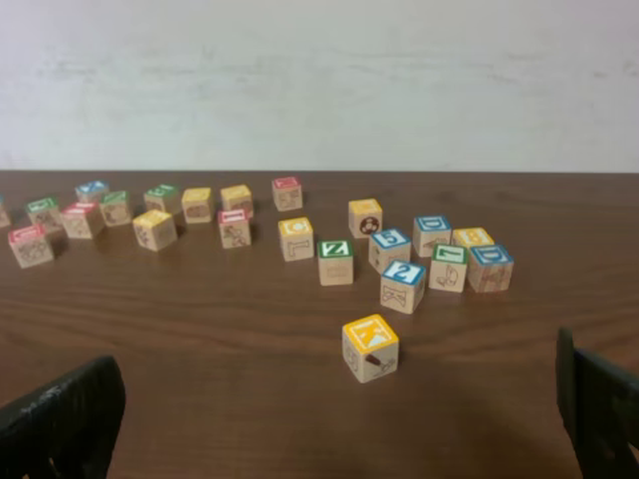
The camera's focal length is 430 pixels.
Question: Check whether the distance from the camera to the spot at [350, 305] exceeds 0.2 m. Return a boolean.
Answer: true

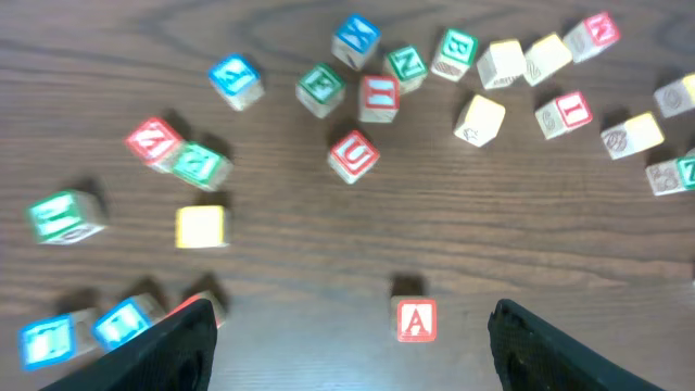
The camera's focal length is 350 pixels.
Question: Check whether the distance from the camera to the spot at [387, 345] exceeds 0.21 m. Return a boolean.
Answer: true

